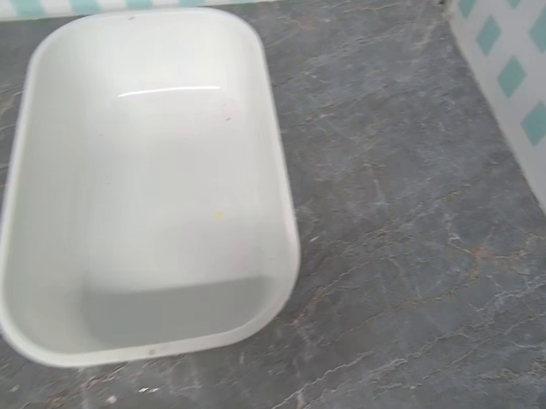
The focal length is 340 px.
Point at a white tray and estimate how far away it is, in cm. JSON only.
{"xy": [148, 250], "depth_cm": 25.5}
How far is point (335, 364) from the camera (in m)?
0.232
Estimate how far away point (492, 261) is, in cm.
26.5
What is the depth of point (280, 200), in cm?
20.3
